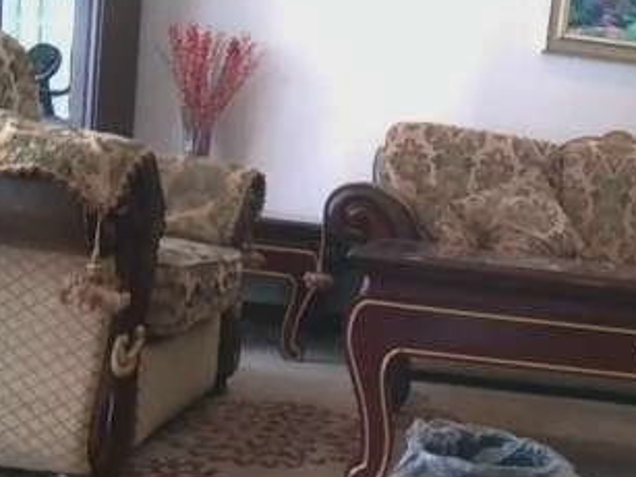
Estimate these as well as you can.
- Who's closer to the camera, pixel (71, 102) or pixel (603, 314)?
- Between pixel (71, 102) and pixel (603, 314), the one more in the foreground is pixel (603, 314).
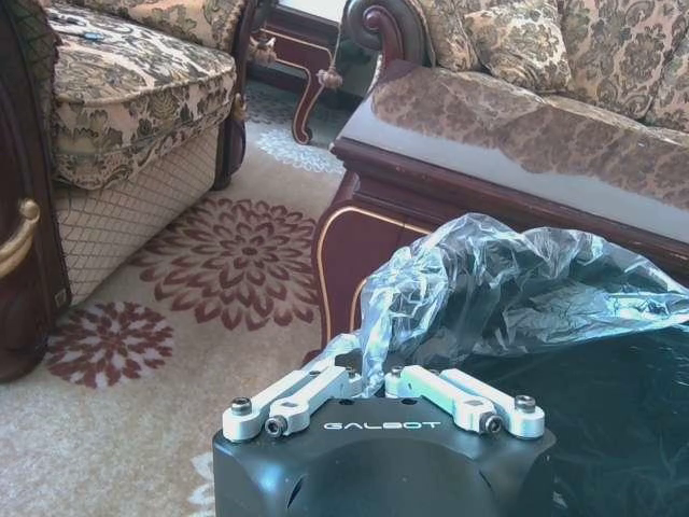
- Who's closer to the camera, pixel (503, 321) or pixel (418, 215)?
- Between pixel (503, 321) and pixel (418, 215), the one more in the foreground is pixel (503, 321).
